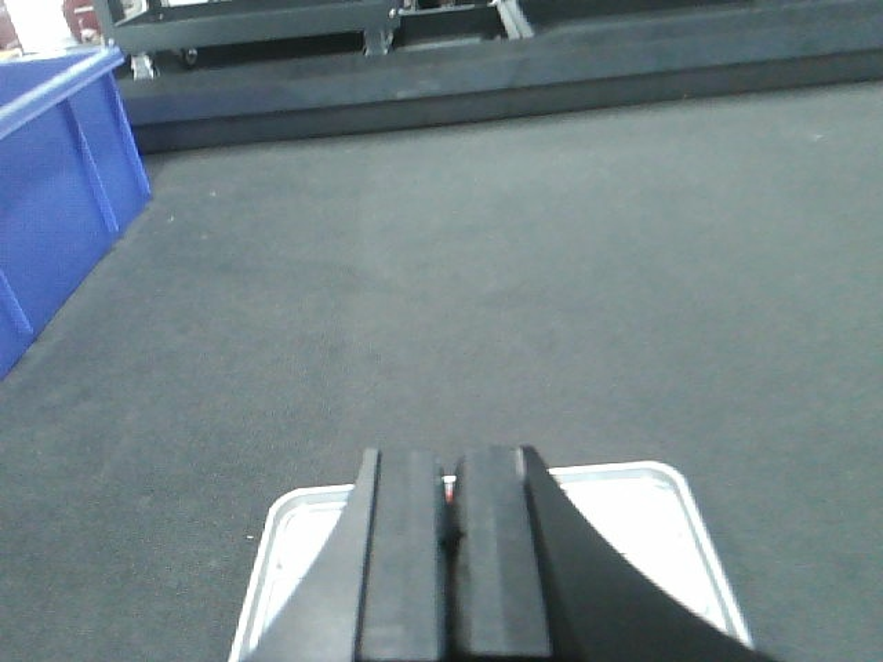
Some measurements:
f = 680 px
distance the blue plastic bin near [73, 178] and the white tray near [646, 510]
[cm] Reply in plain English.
A string stretched from the blue plastic bin near [73, 178] to the white tray near [646, 510] would measure 58.3 cm.

